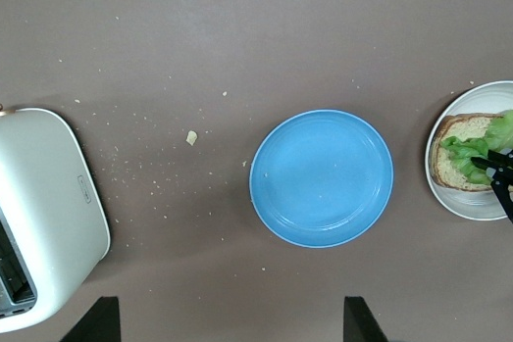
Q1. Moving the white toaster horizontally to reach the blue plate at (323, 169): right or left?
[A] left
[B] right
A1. [B]

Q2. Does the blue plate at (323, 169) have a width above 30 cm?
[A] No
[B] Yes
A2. [A]

